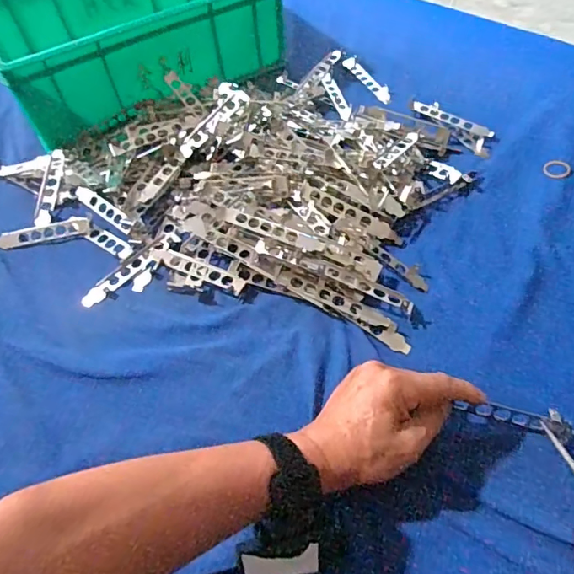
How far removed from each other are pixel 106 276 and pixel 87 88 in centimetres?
27.9

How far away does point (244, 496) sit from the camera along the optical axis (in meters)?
0.324

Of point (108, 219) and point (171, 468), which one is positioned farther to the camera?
point (108, 219)

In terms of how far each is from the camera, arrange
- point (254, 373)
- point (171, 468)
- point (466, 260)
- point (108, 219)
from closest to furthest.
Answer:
point (171, 468), point (254, 373), point (466, 260), point (108, 219)

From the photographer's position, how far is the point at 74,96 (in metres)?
0.633

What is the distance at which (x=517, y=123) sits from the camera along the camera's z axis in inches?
25.54

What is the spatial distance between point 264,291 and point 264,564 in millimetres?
246

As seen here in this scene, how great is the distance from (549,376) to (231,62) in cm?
60.5

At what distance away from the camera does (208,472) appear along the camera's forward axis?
31.5 cm

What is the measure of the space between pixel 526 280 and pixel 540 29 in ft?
7.070

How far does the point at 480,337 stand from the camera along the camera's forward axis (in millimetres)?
469

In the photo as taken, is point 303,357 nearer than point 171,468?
No

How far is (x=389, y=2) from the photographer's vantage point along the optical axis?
940 mm

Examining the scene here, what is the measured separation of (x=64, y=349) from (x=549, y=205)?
55.9 cm

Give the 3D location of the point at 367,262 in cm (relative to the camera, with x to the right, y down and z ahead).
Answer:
(8.5, -2.7, 50.3)

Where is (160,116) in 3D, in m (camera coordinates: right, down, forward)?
(-0.169, -0.230, 0.630)

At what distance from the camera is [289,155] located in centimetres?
57.4

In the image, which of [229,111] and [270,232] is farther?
[229,111]

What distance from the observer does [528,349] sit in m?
0.456

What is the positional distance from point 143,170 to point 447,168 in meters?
0.383

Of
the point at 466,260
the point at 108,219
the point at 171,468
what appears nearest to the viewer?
the point at 171,468

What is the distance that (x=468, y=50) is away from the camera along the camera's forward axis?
796 millimetres

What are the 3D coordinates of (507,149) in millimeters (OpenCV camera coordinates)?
(293, -182, 612)
